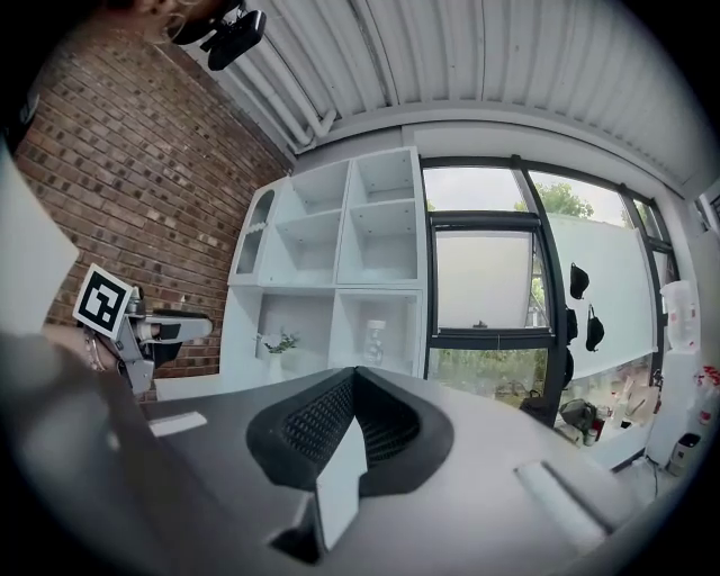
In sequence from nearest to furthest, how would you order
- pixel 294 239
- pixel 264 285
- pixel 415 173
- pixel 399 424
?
1. pixel 399 424
2. pixel 415 173
3. pixel 264 285
4. pixel 294 239

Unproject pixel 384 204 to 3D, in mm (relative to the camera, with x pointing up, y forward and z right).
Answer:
(297, 587, 93)

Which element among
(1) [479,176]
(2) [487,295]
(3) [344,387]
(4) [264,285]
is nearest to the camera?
(3) [344,387]

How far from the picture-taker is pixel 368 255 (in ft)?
2.717

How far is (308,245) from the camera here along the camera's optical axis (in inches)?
38.31

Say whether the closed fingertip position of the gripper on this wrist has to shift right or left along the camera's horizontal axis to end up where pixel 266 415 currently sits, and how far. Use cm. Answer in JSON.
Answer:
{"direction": "left", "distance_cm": 3.1}

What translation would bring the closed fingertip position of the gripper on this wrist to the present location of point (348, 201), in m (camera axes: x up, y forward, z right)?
(0.390, 0.541, -0.036)

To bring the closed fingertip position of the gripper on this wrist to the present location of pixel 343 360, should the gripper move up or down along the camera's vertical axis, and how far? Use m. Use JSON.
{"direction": "down", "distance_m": 0.218}

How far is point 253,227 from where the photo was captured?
828mm

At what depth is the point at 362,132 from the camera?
1182 mm

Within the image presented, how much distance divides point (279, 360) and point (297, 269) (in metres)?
0.511

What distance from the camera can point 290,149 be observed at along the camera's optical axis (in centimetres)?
133.5

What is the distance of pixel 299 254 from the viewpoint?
0.980 metres

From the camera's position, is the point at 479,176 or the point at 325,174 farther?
the point at 479,176

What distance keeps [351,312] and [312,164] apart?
1462mm

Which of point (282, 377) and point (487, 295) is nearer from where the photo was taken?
point (282, 377)

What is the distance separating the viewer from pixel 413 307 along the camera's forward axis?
766 mm

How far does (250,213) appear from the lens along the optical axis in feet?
2.920

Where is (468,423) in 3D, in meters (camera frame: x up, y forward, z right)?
(-0.053, 0.047, 0.042)

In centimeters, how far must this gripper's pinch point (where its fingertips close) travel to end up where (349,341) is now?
56.8

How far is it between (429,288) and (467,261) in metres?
0.402

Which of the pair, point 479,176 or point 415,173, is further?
point 479,176

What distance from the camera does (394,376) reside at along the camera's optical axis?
0.095m

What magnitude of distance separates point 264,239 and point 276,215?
0.141m

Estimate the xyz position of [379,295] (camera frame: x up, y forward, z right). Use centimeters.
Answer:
(-3.4, 53.8, 6.6)

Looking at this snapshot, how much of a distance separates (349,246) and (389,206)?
21.8 cm

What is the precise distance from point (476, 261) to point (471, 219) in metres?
0.300
